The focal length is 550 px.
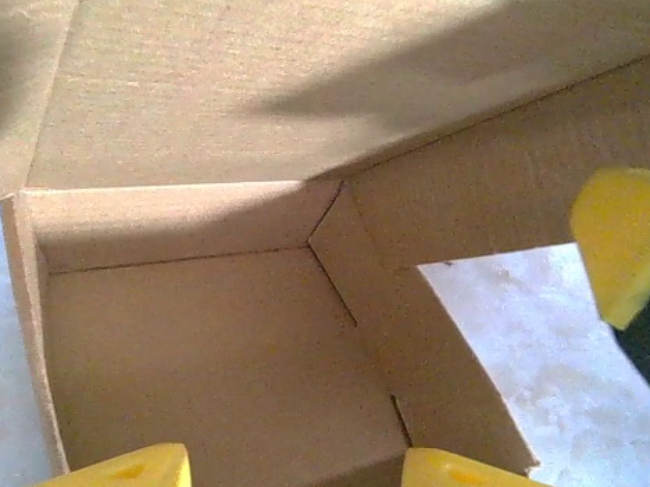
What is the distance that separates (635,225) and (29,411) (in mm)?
197

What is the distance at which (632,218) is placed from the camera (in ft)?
0.396

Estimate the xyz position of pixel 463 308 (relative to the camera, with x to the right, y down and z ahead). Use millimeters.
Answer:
(78, 38, 315)

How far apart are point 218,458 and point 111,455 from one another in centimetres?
3.8

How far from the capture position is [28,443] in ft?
0.593

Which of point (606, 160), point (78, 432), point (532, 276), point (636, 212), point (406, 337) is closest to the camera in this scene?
point (636, 212)

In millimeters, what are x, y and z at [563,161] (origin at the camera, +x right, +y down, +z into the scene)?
(69, -24, 164)

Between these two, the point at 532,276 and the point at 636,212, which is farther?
the point at 532,276

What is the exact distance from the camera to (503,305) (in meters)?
0.331

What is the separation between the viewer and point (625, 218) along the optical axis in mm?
123

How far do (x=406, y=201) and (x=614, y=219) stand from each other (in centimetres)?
9.7

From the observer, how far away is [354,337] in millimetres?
255

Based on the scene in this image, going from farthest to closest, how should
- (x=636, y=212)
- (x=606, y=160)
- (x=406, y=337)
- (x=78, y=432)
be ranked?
(x=406, y=337) > (x=78, y=432) > (x=606, y=160) > (x=636, y=212)

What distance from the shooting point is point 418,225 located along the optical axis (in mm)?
216

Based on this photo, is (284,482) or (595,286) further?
(284,482)

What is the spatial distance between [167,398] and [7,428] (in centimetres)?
5.6

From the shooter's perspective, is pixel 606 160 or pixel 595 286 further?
pixel 606 160

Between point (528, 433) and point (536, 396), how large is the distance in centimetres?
2.6

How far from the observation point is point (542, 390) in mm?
295

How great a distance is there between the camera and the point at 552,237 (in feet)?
0.573

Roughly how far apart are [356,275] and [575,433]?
145 mm

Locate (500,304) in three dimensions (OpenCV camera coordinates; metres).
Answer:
(0.104, 0.037, 0.330)

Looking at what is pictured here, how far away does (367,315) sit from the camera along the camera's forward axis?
0.252 m
